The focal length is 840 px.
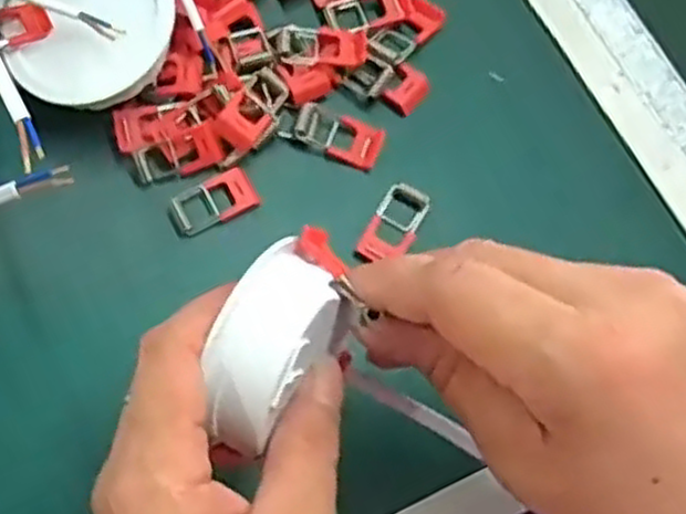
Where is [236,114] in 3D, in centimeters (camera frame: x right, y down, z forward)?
(-4.4, -5.8, 34.1)

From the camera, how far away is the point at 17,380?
0.308 m

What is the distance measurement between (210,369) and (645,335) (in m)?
0.109

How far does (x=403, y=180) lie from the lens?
368mm

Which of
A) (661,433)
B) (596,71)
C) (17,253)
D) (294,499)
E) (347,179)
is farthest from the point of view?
(596,71)

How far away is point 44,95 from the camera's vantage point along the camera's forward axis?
0.320 m

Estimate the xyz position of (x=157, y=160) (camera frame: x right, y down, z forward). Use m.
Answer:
(-0.077, -0.040, 0.342)

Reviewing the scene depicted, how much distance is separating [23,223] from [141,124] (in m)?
0.065

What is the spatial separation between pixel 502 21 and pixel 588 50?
0.129ft

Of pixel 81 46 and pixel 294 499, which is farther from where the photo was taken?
pixel 81 46

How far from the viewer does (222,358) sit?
23.9 centimetres

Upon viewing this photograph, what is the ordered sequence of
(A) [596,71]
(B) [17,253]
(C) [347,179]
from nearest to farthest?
(B) [17,253] < (C) [347,179] < (A) [596,71]

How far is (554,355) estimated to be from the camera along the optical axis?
211mm

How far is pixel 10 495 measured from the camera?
29.4 centimetres

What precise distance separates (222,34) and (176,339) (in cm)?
17.6

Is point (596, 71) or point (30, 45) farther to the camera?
point (596, 71)

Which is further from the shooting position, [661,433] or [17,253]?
[17,253]

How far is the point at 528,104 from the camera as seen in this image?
1.277 feet

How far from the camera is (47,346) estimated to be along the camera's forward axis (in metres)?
0.316

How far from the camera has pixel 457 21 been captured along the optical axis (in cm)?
39.1

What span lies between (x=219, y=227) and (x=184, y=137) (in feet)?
0.132

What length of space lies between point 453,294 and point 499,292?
1.1 cm

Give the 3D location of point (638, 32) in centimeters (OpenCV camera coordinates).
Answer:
(12.8, -10.1, 41.5)
